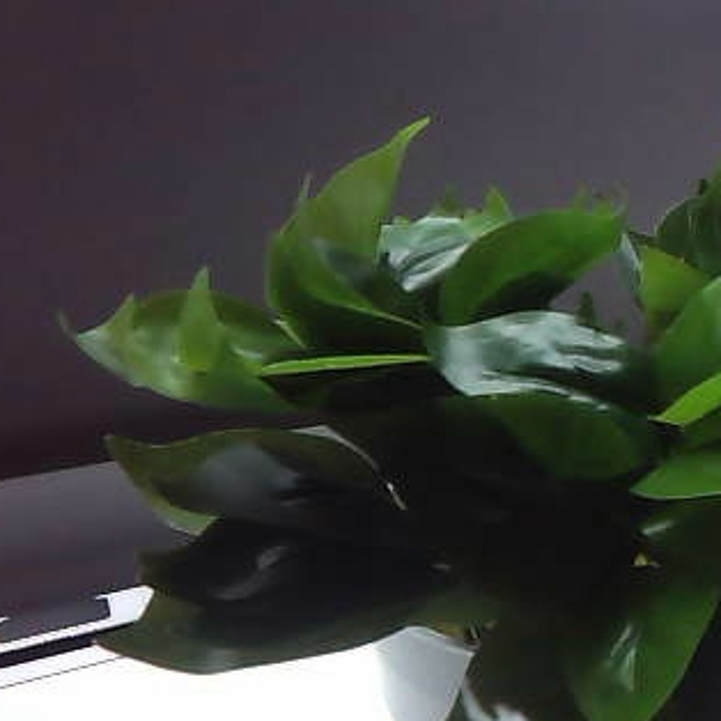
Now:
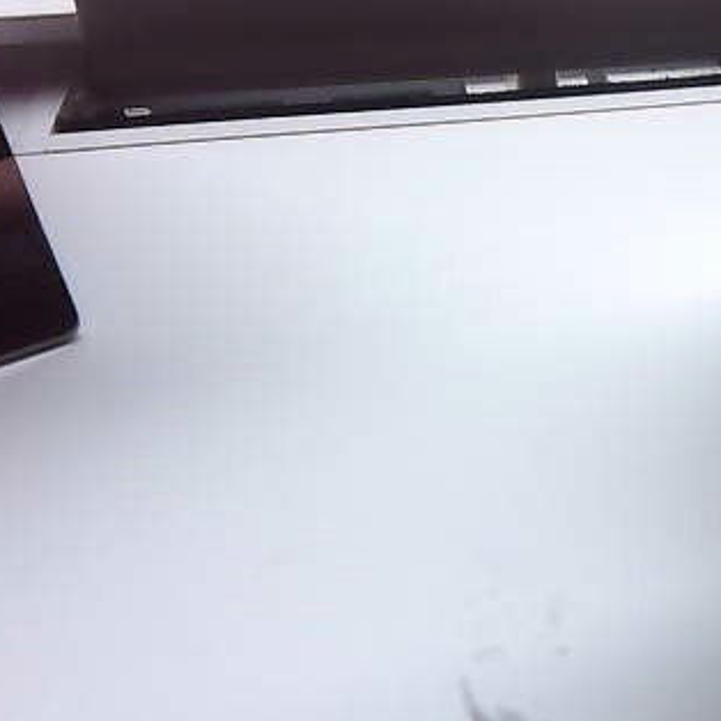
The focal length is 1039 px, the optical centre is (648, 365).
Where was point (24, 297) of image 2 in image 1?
out of view
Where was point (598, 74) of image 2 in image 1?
hidden
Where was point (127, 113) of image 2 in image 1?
out of view
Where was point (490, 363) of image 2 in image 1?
out of view
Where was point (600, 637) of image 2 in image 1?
out of view
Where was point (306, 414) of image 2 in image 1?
out of view
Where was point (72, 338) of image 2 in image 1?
out of view
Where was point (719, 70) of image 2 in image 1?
hidden
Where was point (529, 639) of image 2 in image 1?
out of view
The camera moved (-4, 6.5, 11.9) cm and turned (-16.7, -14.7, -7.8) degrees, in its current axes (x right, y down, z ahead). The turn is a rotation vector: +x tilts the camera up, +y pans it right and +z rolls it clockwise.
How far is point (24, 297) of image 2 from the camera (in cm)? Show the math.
Match in image 1: out of view, so can't triangulate
Depth ≈ 31.7 cm
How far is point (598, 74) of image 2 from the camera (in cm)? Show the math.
Match in image 1: hidden, so can't triangulate
Depth ≈ 54.4 cm
